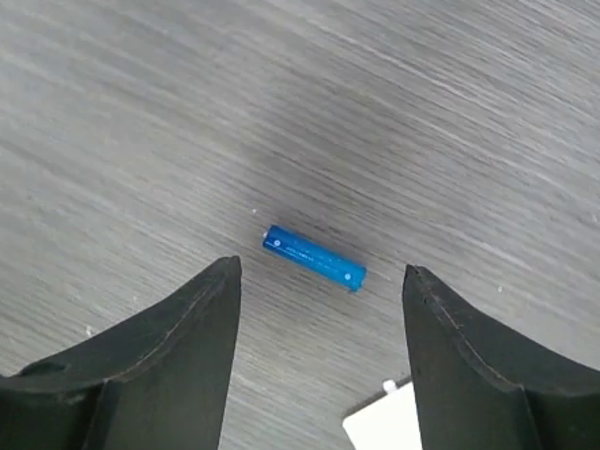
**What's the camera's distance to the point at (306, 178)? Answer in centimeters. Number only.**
21.8

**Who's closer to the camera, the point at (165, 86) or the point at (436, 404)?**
point at (436, 404)

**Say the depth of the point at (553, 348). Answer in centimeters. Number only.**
21.7

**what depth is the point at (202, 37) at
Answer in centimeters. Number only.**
21.6

